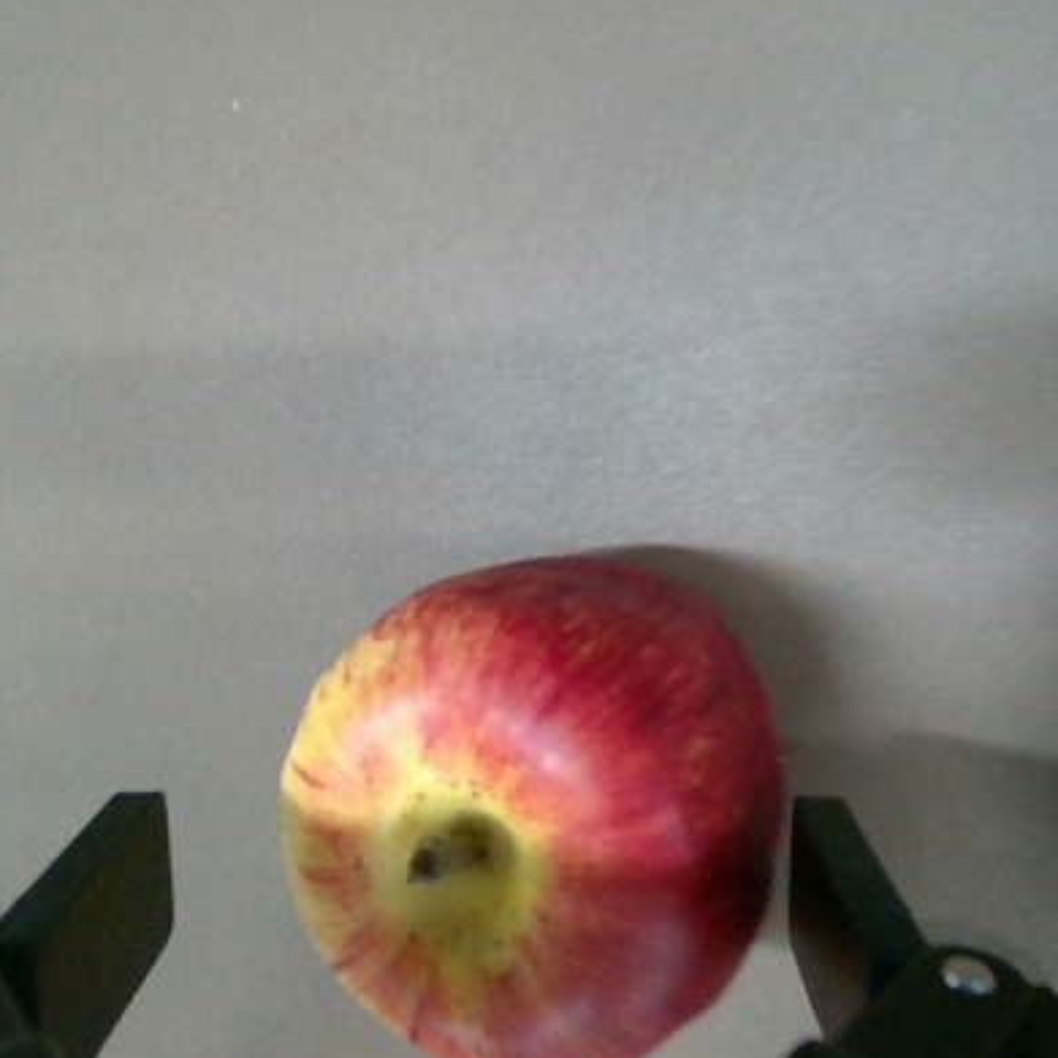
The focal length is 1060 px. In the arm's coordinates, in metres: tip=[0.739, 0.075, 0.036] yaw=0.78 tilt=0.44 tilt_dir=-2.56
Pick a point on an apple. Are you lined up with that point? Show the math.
Apple: pixel (533, 817)
Where the gripper would land: (479, 854)
Offset right in the image ≈ 0.023 m
Offset up in the image ≈ 0.018 m
Image right, in the arm's axes = (cos(yaw), sin(yaw)) = (cos(0.78), sin(0.78)) = (0.711, 0.703)
Image up, in the arm's axes = (-sin(yaw), cos(yaw)) = (-0.703, 0.711)
Move = offset right · image right + offset up · image up = 0.023 · (0.711, 0.703) + 0.018 · (-0.703, 0.711) = (0.004, 0.029) m
Goal = tip + move = (0.739, 0.075) + (0.004, 0.029) = (0.743, 0.104) m
Length of the move = √(0.004² + 0.029²) = 0.029 m
Lined up (within 0.02 m)? 0.029 ≥ 0.02, so no
